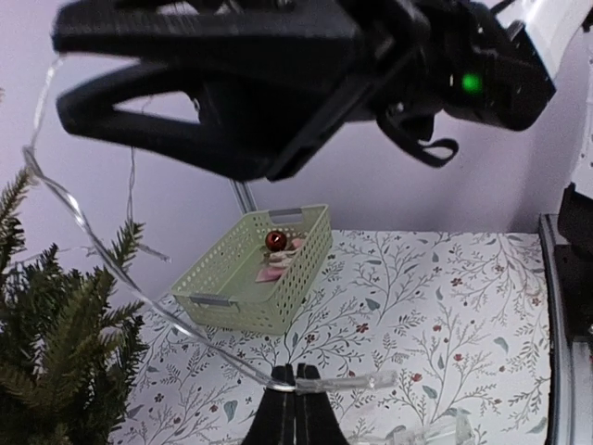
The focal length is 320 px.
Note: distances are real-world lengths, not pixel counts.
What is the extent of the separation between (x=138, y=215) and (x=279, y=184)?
363 millimetres

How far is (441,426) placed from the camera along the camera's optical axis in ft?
0.817

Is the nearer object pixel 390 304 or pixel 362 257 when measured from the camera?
pixel 390 304

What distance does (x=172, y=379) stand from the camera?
1.368 feet

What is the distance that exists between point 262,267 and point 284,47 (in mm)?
592

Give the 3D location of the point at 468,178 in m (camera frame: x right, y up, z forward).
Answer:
(0.343, 0.079, 0.554)

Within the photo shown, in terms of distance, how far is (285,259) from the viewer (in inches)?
22.69

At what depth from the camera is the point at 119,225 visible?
60.0 centimetres

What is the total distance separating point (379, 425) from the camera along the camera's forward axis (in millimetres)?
278

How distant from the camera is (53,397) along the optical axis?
0.411ft

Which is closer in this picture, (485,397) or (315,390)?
(315,390)

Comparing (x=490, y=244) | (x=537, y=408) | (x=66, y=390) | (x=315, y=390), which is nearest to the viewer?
(x=315, y=390)

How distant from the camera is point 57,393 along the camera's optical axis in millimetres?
127

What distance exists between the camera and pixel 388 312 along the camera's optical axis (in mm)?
428

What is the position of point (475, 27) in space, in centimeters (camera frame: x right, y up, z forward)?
(10.5, 11.0, 13.8)

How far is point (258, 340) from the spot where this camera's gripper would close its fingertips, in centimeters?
39.0

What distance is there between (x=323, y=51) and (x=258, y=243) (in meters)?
0.668

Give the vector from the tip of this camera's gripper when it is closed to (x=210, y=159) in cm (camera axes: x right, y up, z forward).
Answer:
(-3.0, 7.3, 1.5)

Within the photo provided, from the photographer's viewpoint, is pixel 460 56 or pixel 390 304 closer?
pixel 460 56

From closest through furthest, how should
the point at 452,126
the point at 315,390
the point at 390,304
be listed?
1. the point at 315,390
2. the point at 390,304
3. the point at 452,126

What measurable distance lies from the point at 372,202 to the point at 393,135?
0.570 metres

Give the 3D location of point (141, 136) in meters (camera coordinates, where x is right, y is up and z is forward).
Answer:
(-0.049, 0.026, 0.092)

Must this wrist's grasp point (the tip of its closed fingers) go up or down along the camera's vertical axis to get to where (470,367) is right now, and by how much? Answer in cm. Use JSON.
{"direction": "down", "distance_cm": 12.0}

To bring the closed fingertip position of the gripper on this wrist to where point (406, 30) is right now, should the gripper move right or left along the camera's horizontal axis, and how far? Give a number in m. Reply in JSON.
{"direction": "right", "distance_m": 0.035}

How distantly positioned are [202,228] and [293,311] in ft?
1.329

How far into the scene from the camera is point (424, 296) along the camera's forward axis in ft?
1.420

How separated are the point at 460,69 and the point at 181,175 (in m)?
0.684
